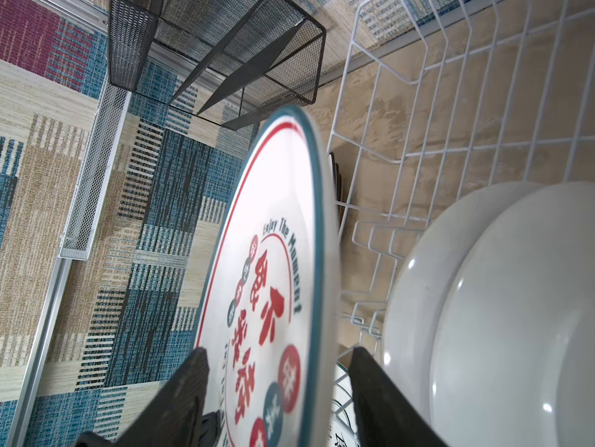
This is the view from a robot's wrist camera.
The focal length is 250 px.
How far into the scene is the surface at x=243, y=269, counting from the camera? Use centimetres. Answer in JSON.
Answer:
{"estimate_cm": 15.0}
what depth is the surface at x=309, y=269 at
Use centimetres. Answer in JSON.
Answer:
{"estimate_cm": 8.0}
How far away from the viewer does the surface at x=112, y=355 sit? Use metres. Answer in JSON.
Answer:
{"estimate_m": 0.642}
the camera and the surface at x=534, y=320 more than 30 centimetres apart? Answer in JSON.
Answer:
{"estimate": false}
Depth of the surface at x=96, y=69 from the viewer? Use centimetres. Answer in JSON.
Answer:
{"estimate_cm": 56.0}
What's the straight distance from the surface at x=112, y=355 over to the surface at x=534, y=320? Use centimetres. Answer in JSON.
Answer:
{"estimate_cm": 85.0}
